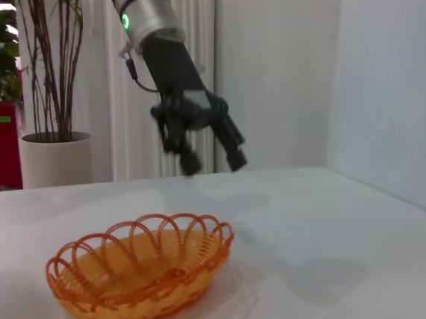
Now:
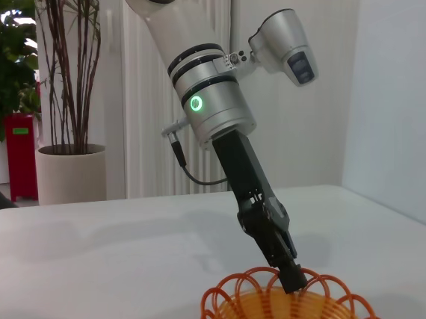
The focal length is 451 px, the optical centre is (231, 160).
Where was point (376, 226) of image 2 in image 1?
[358, 204]
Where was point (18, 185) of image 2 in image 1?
[2, 174]
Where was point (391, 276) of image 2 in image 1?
[372, 249]
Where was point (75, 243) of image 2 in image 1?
[63, 225]
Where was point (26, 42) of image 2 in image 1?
[6, 29]
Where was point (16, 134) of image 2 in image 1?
out of view
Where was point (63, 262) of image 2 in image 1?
[53, 243]
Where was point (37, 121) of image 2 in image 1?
[19, 109]
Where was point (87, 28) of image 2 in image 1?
[69, 14]
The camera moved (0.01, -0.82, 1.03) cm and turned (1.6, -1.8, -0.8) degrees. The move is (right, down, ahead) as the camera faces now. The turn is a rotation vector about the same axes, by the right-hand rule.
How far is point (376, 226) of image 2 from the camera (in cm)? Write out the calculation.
Same point in image 1: (358, 204)
Lens distortion: small
Corrected for the turn = (358, 204) rotated by (-1.6, 1.8, 0.8) degrees = (373, 219)
Parallax in y = 219 - 226 = -7 px, too small to triangulate
Depth ~ 61.2 cm
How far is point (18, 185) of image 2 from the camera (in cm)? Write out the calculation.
Same point in image 1: (2, 174)
Lens distortion: small
Corrected for the turn = (2, 174) rotated by (-1.6, 1.8, 0.8) degrees = (19, 183)
Parallax in y = 183 - 185 = -2 px, too small to triangulate
Depth ~ 279.4 cm
